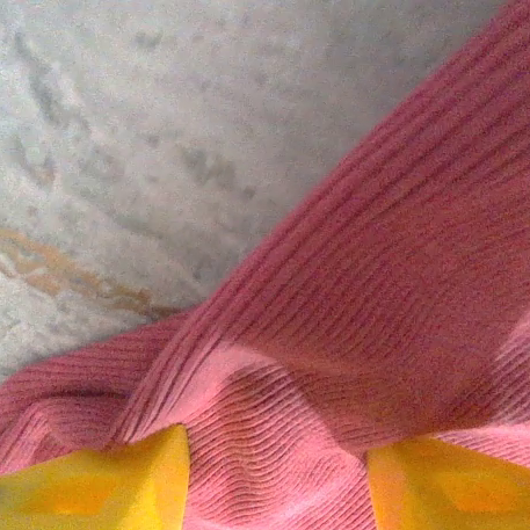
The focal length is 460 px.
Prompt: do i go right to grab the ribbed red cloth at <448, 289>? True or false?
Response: true

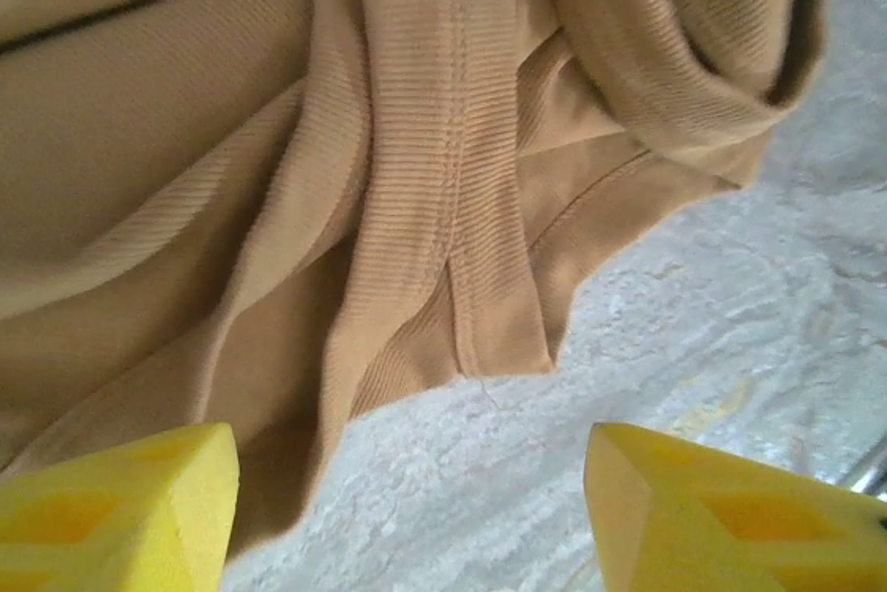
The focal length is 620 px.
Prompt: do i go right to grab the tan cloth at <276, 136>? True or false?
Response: false

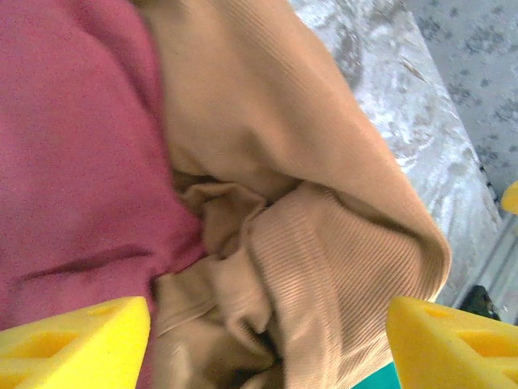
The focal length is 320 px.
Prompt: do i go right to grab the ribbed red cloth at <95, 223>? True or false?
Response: false

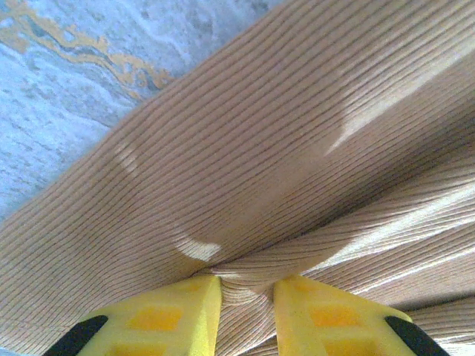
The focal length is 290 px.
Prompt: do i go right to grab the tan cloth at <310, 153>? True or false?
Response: true

